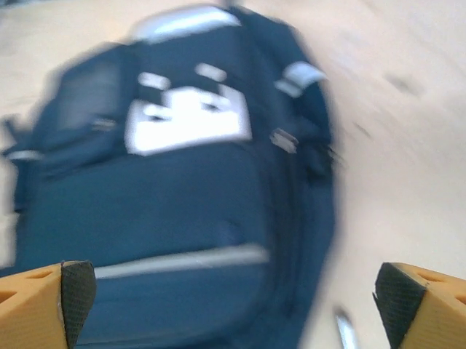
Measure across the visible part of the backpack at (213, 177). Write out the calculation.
Physical size ≈ 33.4 cm
Edges: (17, 177), (333, 177)
Apparent size = 333 − 17 = 316 px
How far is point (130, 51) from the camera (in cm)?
34.2
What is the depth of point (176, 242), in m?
0.234
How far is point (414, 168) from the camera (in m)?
0.288
